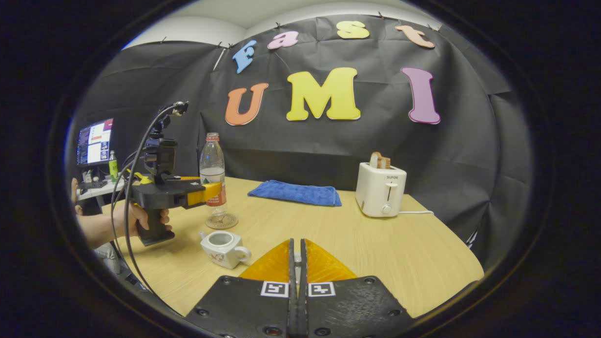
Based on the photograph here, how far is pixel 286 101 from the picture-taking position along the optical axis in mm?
743

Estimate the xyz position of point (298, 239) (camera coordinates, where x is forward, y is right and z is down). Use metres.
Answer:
(0.318, -0.004, 0.181)

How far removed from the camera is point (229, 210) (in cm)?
45.0

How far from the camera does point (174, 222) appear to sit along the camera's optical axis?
30.6 cm

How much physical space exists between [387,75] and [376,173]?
1.686 ft

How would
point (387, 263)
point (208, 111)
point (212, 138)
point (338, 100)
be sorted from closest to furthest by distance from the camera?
point (387, 263) < point (212, 138) < point (338, 100) < point (208, 111)

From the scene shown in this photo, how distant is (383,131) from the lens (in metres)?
0.54

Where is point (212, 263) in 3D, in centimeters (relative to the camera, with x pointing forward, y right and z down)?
(19.7, -16.0, 19.4)

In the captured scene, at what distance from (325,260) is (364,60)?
0.84m

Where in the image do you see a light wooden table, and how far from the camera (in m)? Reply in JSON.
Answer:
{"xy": [356, 246], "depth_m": 0.282}

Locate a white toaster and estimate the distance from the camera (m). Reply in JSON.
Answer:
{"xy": [381, 188], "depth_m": 0.389}

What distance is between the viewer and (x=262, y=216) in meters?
0.43

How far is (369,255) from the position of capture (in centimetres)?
24.4

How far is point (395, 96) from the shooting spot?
477 millimetres

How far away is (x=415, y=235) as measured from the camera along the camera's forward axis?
0.28m

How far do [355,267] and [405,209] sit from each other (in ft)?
1.18

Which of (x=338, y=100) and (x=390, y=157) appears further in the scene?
(x=338, y=100)

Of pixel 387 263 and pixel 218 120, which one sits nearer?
pixel 387 263

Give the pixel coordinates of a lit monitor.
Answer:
(94, 142)

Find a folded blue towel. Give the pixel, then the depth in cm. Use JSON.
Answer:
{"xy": [296, 193], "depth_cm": 59.3}

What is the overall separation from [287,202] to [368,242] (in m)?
0.33
